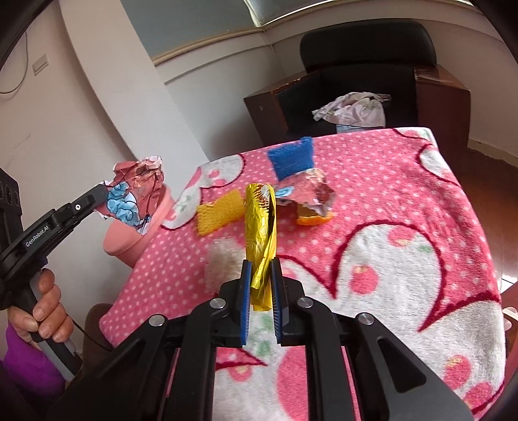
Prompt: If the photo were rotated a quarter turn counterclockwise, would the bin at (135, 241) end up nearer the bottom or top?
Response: bottom

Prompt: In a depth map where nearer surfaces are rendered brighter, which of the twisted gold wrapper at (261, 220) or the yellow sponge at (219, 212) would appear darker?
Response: the yellow sponge

